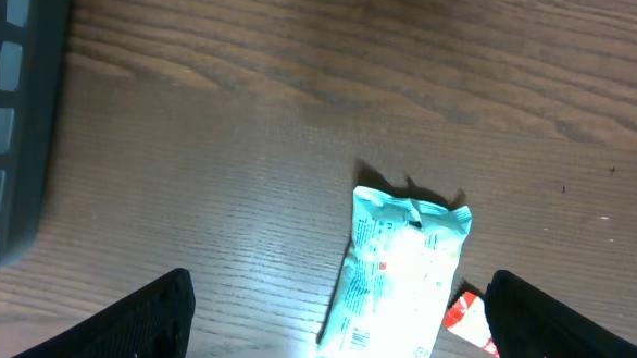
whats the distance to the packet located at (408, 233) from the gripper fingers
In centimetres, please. Approx. 14 centimeters.
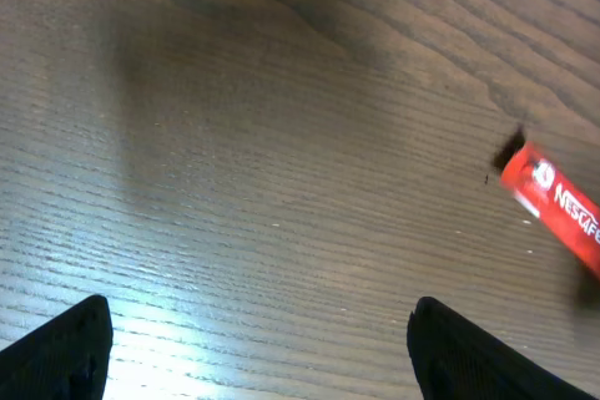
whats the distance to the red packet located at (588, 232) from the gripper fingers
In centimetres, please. Approx. 23 centimeters.
